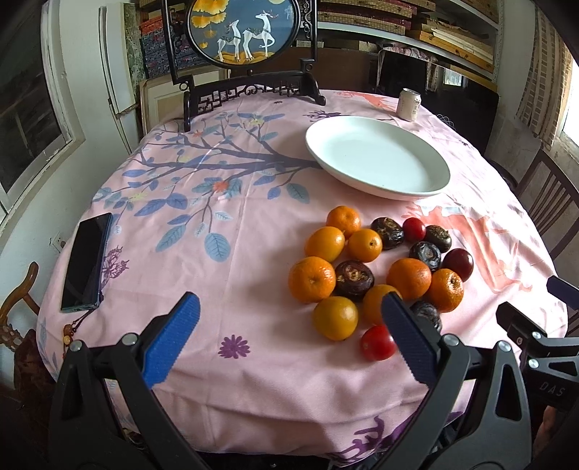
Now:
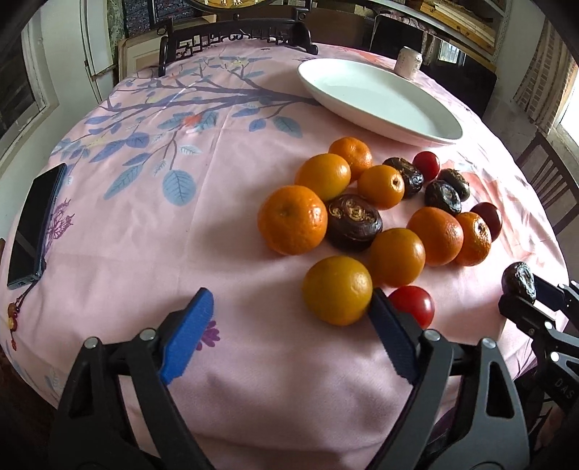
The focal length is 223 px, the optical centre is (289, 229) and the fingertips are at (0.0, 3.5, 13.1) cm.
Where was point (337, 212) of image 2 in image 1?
[341, 277]
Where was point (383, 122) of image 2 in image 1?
[374, 187]
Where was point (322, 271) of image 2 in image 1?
[323, 306]
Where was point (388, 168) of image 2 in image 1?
[369, 232]
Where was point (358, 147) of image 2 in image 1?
[348, 214]
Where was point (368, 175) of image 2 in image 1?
[354, 238]
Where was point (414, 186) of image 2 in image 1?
[393, 241]
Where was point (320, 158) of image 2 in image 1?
[322, 231]
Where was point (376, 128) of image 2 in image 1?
[369, 191]
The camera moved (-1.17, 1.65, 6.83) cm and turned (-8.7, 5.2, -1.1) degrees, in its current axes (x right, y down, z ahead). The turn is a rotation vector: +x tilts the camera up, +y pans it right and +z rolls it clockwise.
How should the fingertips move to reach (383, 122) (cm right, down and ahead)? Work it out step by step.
In image 1: (374, 187)
Lens distortion: too large to triangulate
Depth ≈ 18.4 cm
Right of the camera ≈ 9.1 cm
Down from the camera ≈ -10.4 cm
From the fingertips = (right, down, depth) - fingertips = (9.1, -10.4, 18.4) - (0.0, 3.5, 13.1) = (9.1, -13.9, 5.3) cm
Between the fingers? no
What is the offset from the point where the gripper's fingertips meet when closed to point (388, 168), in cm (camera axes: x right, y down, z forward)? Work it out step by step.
In image 1: (369, 232)
Lens distortion: too large to triangulate
Depth ≈ 14.6 cm
Right of the camera ≈ 7.1 cm
Down from the camera ≈ -4.4 cm
From the fingertips = (right, down, depth) - fingertips = (7.1, -4.4, 14.6) - (0.0, 3.5, 13.1) = (7.1, -7.9, 1.5) cm
Between the fingers? no
